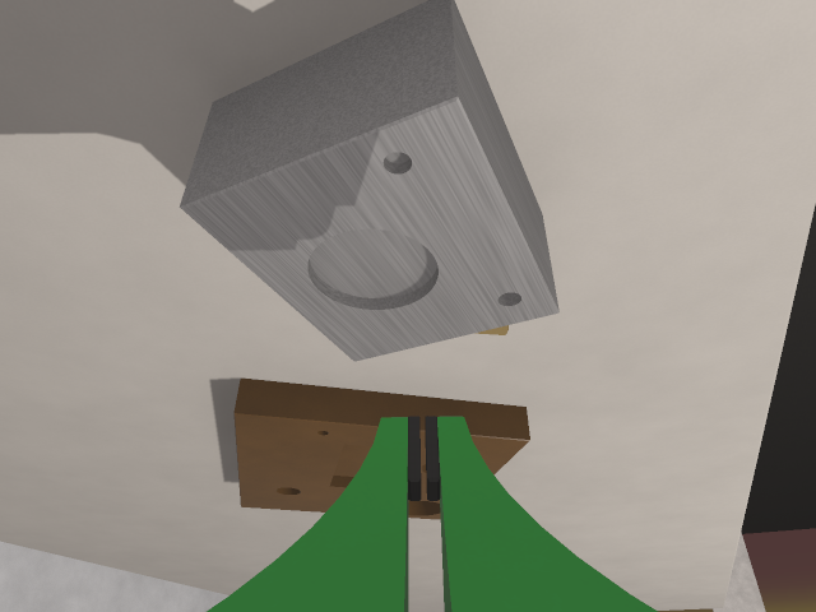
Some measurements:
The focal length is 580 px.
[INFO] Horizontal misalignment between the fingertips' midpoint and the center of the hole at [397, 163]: 2.7 centimetres
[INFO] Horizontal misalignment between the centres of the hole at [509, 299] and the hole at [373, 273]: 3.9 centimetres
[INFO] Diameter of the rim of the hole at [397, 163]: 0.6 centimetres
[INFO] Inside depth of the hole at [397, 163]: 0.3 centimetres
